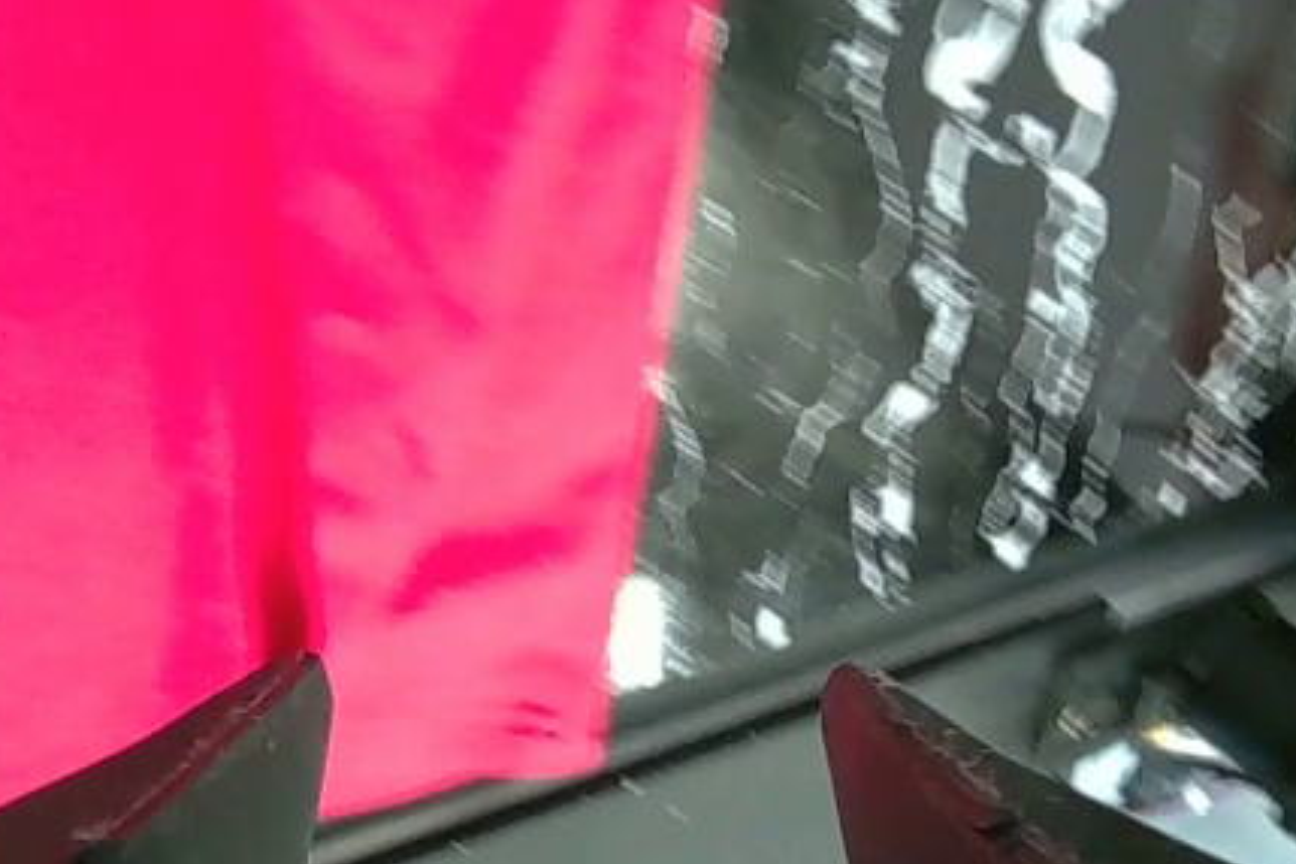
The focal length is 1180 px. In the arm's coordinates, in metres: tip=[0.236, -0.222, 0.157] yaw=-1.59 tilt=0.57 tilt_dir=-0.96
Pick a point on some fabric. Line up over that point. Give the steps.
Fabric: pixel (146, 200)
Going straight down, the gripper lands at: (289, 327)
Offset right in the picture ≈ -0.025 m
Offset up in the picture ≈ 0.030 m
Picture right, in the arm's axes = (cos(yaw), sin(yaw)) = (cos(-1.59), sin(-1.59)) = (-0.019, -1.000)
Picture up, in the arm's axes = (-sin(yaw), cos(yaw)) = (1.000, -0.019)
Move = offset right * picture right + offset up * picture up = -0.025 * (-0.019, -1.000) + 0.030 * (1.000, -0.019) = (0.030, 0.024) m
New position = tip + move = (0.236, -0.222) + (0.030, 0.024) = (0.266, -0.198) m
Distance to move = sqrt(0.030^2 + 0.024^2) = 0.038 m
Lined up before the move (within 0.02 m)? 0.038 >= 0.02, so no
